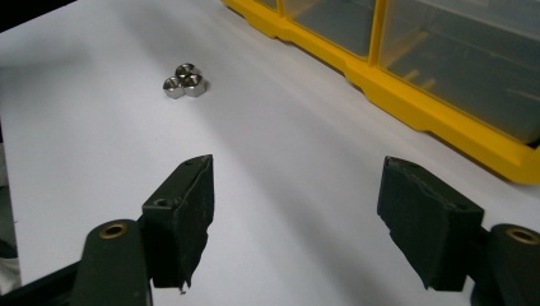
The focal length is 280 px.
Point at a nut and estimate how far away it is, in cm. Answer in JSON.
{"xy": [194, 83], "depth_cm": 27.5}
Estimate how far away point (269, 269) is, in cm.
17.3
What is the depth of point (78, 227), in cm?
22.0
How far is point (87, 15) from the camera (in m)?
0.452
